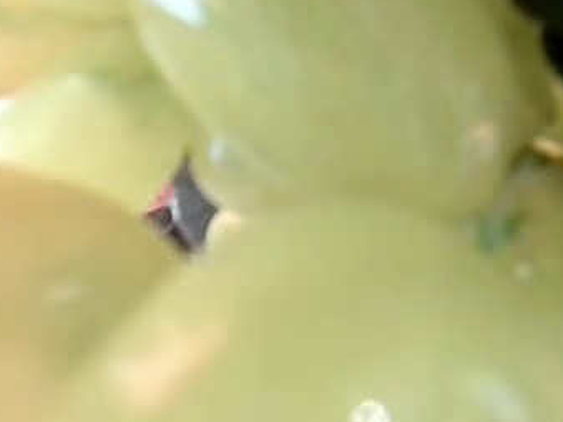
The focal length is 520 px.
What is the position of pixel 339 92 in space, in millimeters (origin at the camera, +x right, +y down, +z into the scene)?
(8, -17, 72)

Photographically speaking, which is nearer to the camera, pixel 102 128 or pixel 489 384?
pixel 489 384

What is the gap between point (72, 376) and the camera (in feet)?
0.25

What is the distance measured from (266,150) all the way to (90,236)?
1.13 inches

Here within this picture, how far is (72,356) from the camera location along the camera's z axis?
0.08m

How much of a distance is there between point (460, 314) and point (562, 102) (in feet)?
0.12

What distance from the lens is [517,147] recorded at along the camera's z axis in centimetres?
7.7

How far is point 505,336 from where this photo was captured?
0.07 metres

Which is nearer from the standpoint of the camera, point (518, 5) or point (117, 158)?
point (518, 5)

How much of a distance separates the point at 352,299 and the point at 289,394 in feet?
0.05

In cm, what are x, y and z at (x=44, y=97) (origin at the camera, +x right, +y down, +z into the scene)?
(-3.7, -1.8, 8.7)

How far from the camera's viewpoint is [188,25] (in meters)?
0.07

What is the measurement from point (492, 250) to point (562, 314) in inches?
0.51

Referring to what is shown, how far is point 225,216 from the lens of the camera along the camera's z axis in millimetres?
82

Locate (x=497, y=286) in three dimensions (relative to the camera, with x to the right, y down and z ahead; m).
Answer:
(0.031, 0.011, 0.073)

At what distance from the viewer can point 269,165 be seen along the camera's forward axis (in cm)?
7.8

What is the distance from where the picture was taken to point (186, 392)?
0.232ft

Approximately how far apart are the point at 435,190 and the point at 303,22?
1.23 inches

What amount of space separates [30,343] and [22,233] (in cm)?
1.5

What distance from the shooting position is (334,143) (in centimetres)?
7.4
